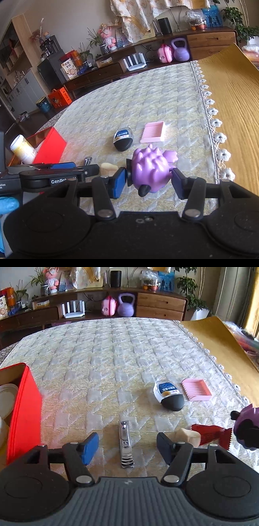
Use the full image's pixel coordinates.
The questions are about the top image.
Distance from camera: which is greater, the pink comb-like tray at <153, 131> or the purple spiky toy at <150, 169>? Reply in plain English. Between the pink comb-like tray at <153, 131> and the purple spiky toy at <150, 169>, the more distant from the lens is the pink comb-like tray.
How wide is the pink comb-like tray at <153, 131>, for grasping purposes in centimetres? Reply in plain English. Edge to edge, the pink comb-like tray at <153, 131> spans 4.3 cm.
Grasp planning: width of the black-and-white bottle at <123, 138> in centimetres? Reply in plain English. Measured across, the black-and-white bottle at <123, 138> comes to 3.8 cm.
